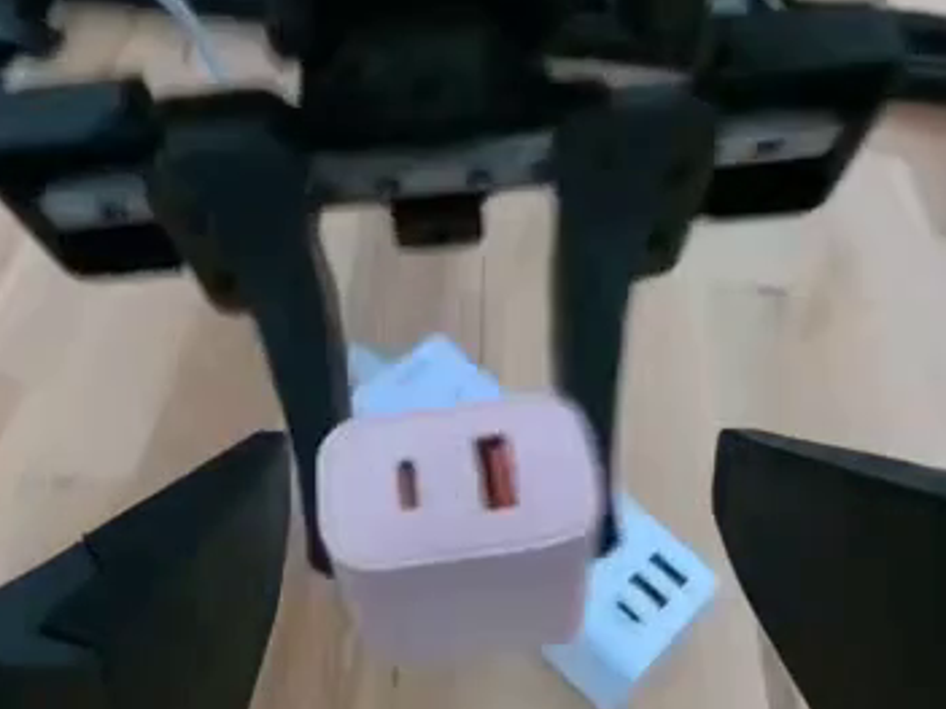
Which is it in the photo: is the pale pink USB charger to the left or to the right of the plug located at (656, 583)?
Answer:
left
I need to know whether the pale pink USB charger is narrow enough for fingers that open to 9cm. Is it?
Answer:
yes
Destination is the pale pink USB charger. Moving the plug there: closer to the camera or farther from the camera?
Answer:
closer
